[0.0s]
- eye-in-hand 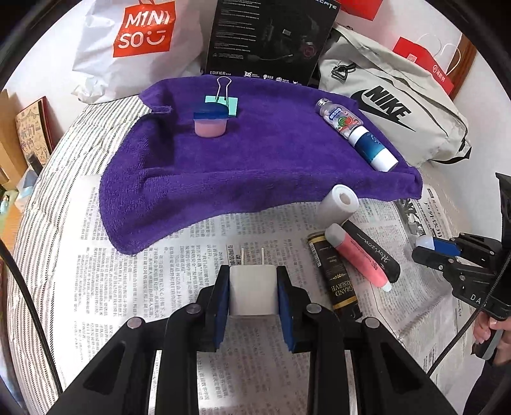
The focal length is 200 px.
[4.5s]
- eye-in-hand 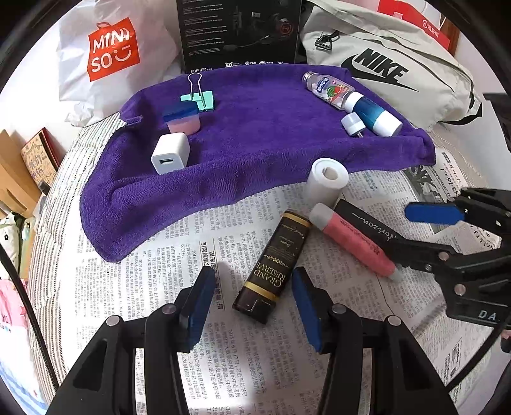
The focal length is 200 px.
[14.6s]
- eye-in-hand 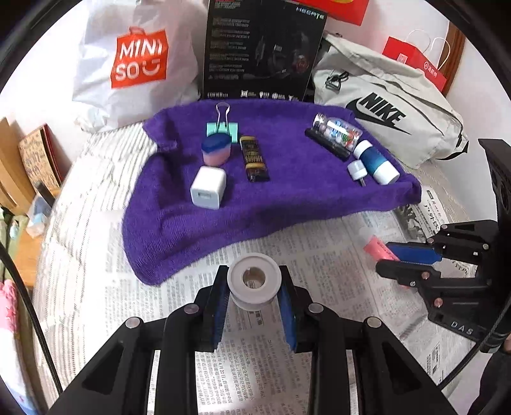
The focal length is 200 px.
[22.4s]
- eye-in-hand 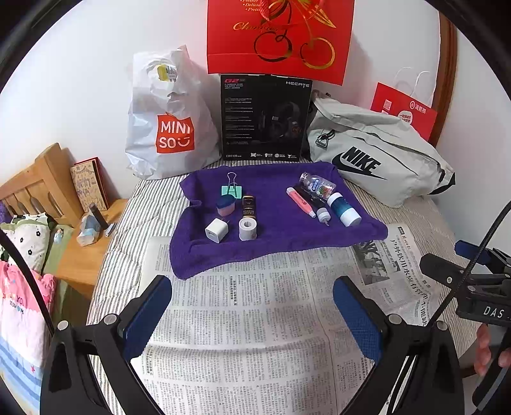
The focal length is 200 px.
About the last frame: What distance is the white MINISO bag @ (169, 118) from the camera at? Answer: 33.3 cm, roughly.
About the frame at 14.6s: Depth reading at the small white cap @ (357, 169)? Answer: 22.5 cm, roughly.
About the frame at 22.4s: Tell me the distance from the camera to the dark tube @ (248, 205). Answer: Roughly 37.6 cm from the viewpoint.
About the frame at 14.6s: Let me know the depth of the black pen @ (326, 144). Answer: It's about 26.5 cm away.
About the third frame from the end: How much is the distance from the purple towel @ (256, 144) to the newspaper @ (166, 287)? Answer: Roughly 14.6 cm in a straight line.
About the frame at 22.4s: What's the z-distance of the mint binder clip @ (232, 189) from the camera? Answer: It's 39.7 cm away.
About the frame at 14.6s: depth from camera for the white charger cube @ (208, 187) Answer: That's 16.7 cm.
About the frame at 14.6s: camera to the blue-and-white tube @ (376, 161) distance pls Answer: I'd say 23.0 cm.
